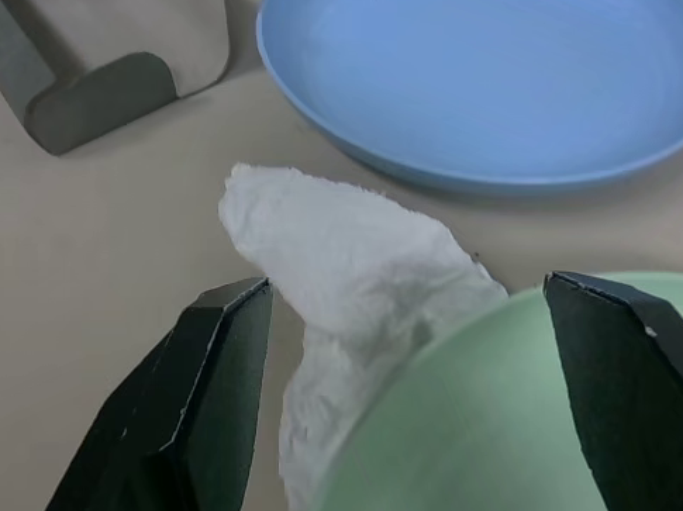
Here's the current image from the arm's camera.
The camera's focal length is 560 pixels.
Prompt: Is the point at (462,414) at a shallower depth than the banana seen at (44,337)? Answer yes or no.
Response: Banana not found.

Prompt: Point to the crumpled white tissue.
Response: (352,266)

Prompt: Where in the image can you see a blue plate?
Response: (493,42)

